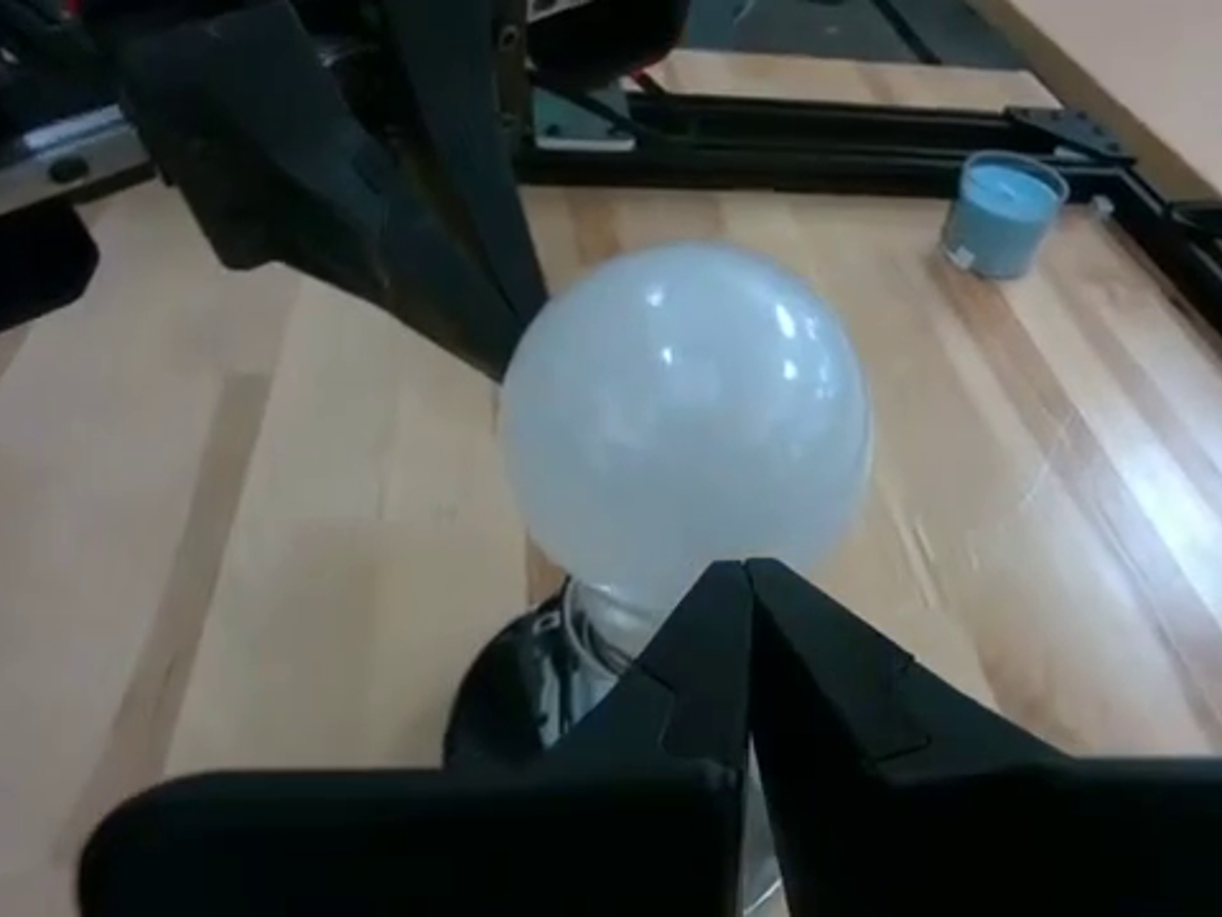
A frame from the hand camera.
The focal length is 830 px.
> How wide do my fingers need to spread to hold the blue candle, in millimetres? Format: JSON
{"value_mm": 44}
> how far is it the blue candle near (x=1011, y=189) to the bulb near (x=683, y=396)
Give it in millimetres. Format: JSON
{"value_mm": 342}
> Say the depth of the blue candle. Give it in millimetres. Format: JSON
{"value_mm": 401}
